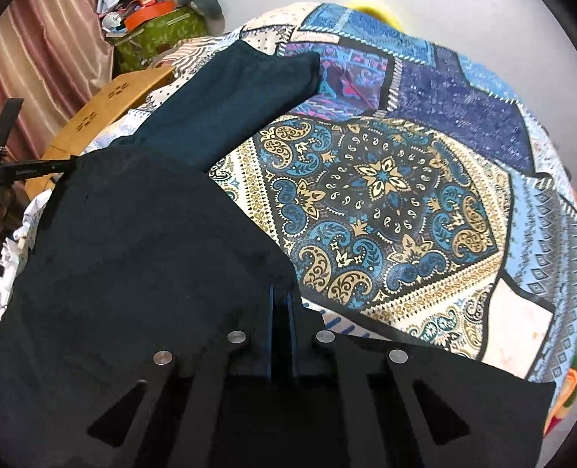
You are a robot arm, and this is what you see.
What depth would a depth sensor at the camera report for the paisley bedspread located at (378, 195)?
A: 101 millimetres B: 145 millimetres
B
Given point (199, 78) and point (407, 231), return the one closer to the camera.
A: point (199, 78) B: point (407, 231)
B
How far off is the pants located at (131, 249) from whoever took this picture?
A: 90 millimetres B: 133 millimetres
B
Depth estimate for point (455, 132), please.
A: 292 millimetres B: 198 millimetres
B
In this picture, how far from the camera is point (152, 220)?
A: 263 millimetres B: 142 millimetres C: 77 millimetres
B
